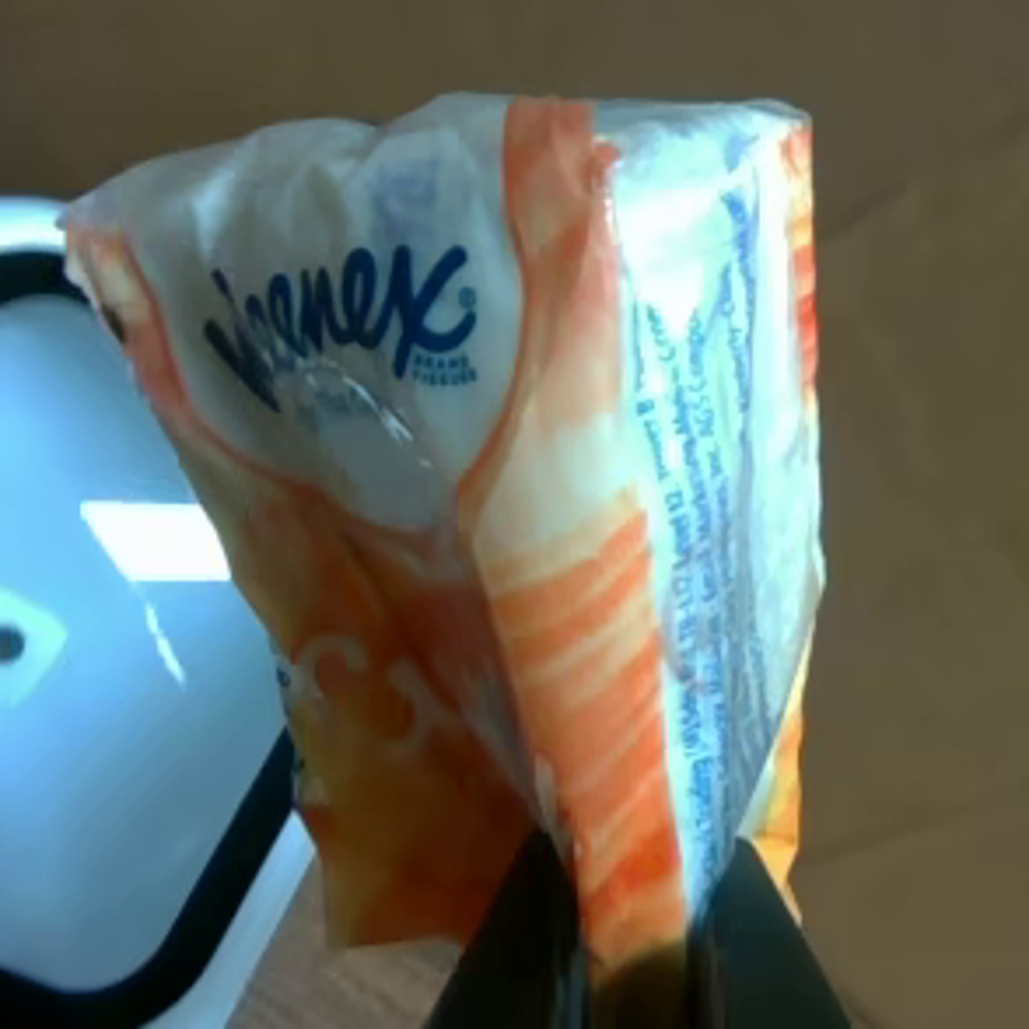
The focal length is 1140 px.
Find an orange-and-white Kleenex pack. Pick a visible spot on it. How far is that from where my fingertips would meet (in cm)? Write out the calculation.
Where the fingertips would meet: at (670, 895), depth ≈ 9.5 cm
Orange-and-white Kleenex pack: at (460, 309), depth ≈ 6.5 cm
Ahead = object depth − fingertip depth = 6.5 − 9.5 = -3.0 cm
Right of the fingertips ≈ -1.2 cm
Down from the fingertips ≈ -4.4 cm
Straight-line distance = √(ahead² + right² + down²) = √((-3.0)² + (-1.2)² + (-4.4)²) = 5.5 cm
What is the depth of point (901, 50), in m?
0.182
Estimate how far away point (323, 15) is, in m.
0.206
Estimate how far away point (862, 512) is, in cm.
23.9
